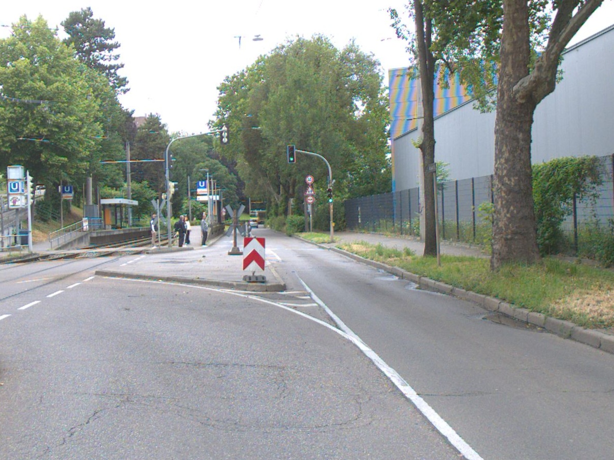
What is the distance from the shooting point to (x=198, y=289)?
59.6 feet

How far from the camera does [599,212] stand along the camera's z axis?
72.2 feet

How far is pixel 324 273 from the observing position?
957 inches

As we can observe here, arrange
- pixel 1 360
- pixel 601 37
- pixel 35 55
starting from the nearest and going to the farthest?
pixel 1 360 → pixel 601 37 → pixel 35 55

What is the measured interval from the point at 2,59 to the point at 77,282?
38.6 metres

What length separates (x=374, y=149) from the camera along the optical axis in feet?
262

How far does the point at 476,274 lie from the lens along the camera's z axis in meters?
17.9

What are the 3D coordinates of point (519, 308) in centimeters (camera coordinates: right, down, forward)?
(351, 124, 1407)

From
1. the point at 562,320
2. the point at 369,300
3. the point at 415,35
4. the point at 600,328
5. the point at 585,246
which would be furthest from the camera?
the point at 415,35

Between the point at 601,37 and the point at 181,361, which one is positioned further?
the point at 601,37

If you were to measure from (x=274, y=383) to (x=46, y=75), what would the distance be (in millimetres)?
51022

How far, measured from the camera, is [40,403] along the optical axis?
22.6 feet

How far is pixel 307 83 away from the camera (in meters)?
65.4

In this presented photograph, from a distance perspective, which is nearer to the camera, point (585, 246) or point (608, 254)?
point (608, 254)

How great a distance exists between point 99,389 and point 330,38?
6827cm

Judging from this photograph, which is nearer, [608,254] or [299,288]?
[299,288]

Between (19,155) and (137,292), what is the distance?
40.3 m

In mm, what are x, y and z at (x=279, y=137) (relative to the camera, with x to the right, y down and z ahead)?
(-2190, -6867, 64534)

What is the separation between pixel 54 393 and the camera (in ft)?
24.1

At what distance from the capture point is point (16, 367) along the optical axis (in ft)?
27.8

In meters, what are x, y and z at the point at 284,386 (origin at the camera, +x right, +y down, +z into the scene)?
(-0.22, 1.41, 7.88)

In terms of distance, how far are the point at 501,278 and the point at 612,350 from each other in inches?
217

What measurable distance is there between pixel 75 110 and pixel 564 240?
3808 centimetres
